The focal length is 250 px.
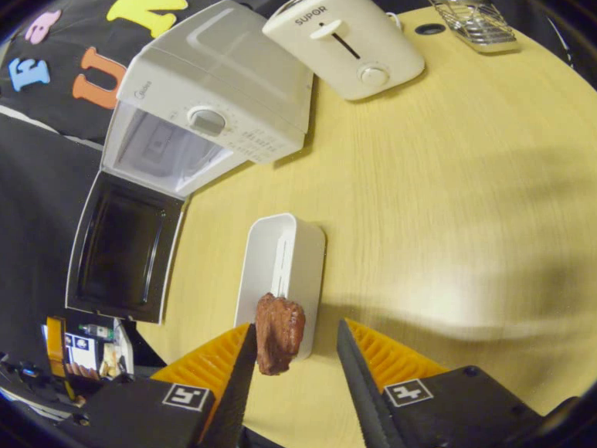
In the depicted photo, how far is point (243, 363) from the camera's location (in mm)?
105

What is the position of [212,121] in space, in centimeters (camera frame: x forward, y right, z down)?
(24.4, -9.5, -13.1)

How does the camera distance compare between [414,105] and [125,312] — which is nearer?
[414,105]

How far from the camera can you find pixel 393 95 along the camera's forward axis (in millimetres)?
247

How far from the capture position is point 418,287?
0.563 ft

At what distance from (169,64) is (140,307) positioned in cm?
57.2

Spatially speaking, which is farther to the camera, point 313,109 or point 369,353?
point 313,109

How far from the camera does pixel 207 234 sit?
1.493ft

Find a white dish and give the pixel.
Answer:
(283, 260)

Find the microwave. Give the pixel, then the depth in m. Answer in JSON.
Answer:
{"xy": [221, 75], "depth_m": 0.214}

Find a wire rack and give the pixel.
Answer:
(472, 17)

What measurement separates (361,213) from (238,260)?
8.09 inches

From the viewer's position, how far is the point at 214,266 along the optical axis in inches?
15.79

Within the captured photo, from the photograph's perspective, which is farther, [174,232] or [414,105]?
[174,232]

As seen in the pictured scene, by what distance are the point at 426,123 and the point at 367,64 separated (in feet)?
0.324

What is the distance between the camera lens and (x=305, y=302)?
213 millimetres

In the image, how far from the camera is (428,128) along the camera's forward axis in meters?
0.205

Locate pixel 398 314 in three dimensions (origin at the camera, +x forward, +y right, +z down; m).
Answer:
(0.174, 0.081, 0.081)

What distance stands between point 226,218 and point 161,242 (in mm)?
251

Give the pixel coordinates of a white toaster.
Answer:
(344,36)

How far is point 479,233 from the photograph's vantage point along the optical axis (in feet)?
0.492
